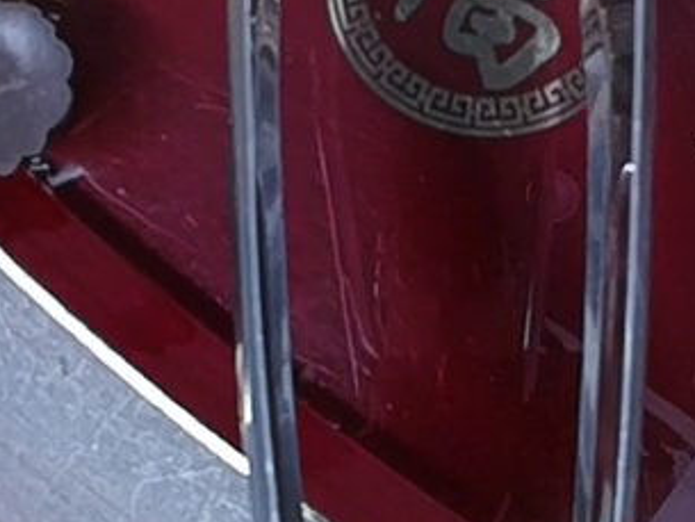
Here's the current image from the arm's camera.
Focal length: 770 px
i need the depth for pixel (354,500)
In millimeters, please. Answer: 121 mm
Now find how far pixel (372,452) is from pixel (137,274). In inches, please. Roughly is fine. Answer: 2 in
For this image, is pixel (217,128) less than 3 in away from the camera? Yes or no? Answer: no
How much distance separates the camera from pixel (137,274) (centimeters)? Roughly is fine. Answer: 13 cm
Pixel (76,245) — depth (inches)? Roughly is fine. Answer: 5 in
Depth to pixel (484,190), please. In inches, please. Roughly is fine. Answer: 5 in
